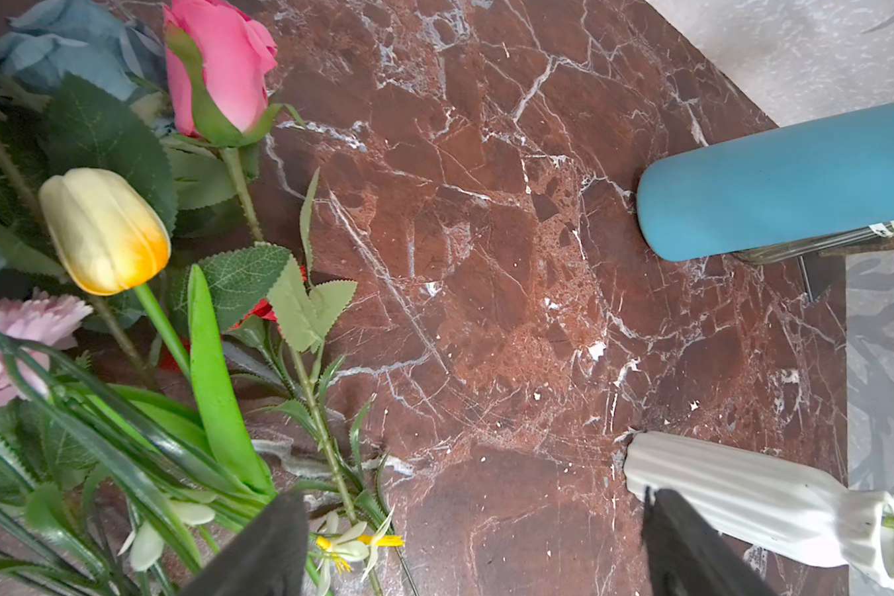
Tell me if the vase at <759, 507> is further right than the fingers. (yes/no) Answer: yes
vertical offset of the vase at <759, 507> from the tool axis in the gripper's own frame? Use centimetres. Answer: down 19.4cm
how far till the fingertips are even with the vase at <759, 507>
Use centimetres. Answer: 14.1cm
